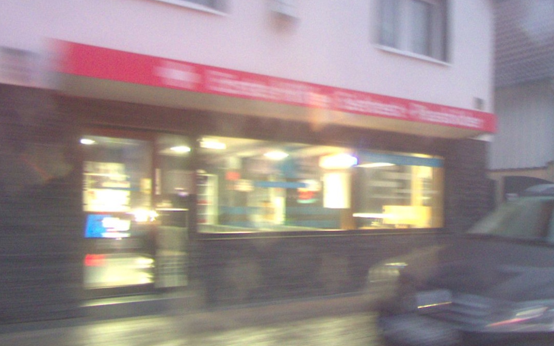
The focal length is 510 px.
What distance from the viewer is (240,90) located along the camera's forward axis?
6.41 metres

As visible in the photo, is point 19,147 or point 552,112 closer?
point 19,147

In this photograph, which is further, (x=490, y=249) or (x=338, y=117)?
(x=338, y=117)

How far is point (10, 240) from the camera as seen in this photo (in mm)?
6154

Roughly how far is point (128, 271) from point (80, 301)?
2.56 ft

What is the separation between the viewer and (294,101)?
6740 millimetres

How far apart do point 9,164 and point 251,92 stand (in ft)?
9.21

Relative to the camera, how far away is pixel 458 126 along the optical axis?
8.44m

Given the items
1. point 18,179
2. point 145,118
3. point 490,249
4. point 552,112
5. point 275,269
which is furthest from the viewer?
point 552,112

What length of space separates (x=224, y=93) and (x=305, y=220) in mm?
2424

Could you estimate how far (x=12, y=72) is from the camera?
245 inches

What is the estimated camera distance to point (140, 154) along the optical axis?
7.30 m

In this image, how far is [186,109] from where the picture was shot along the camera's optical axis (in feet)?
23.5

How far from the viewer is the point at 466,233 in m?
4.54

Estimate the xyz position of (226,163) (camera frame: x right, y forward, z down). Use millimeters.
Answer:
(-684, 7431, -119)

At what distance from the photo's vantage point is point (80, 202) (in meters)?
6.65

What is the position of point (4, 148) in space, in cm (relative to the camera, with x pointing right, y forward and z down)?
(-298, 625, -24)

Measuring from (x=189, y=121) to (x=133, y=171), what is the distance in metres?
1.00

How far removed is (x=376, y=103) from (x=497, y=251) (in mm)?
4144

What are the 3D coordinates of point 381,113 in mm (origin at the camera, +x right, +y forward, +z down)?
(1520, 7353, -833)

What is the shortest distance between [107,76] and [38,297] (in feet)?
8.58

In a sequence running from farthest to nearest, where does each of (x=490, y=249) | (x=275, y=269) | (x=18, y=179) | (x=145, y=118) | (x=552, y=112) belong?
(x=552, y=112) > (x=275, y=269) > (x=145, y=118) > (x=18, y=179) > (x=490, y=249)

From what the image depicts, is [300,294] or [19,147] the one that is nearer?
[19,147]
